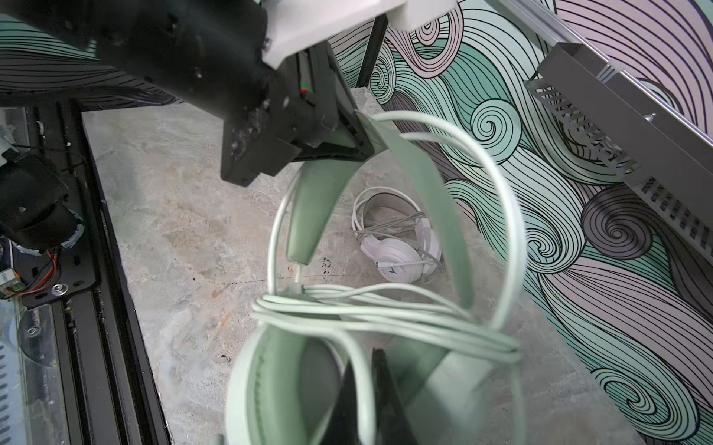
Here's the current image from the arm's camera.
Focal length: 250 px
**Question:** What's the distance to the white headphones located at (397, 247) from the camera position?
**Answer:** Its depth is about 460 millimeters.

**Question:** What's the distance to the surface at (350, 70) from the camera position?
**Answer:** Its depth is about 837 millimeters.

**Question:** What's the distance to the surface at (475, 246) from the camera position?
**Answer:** Its depth is about 656 millimeters.

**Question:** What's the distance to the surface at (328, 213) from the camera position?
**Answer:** Its depth is about 216 millimeters.

